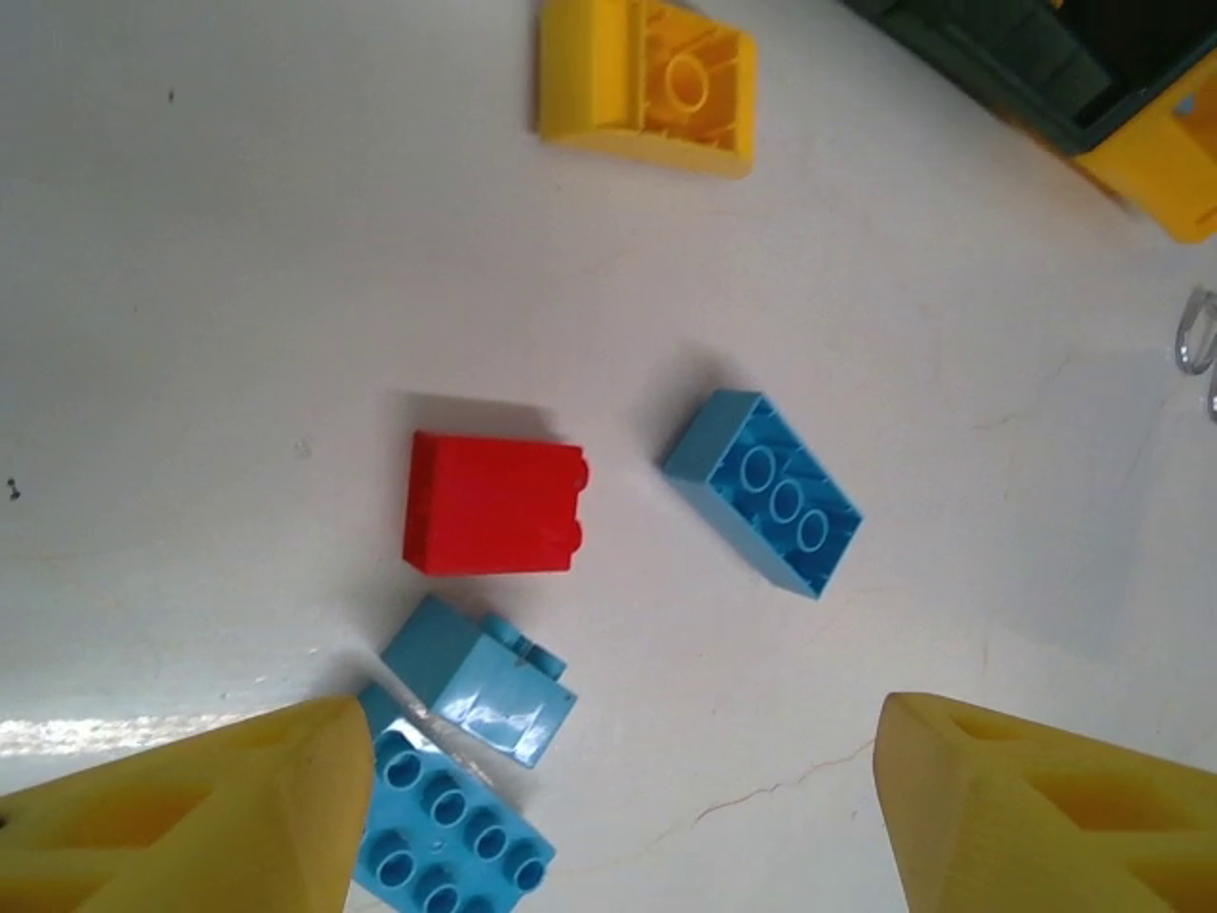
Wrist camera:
Teleop here, how wide is the red lego at (x=491, y=505) so I can set the jaws? Tell me briefly.
The red lego at (x=491, y=505) is approximately 4.0 centimetres in width.
What distance is the red lego at (x=491, y=505) from the camera at? Use a full sentence.
The distance between the lens and the red lego at (x=491, y=505) is 17.2 centimetres.
Tell me the distance between the yellow lego at (x=649, y=80) and the studded blue brick at (x=742, y=466). Use a full sentence.
The estimated distance from the studded blue brick at (x=742, y=466) to the yellow lego at (x=649, y=80) is 10.1 centimetres.
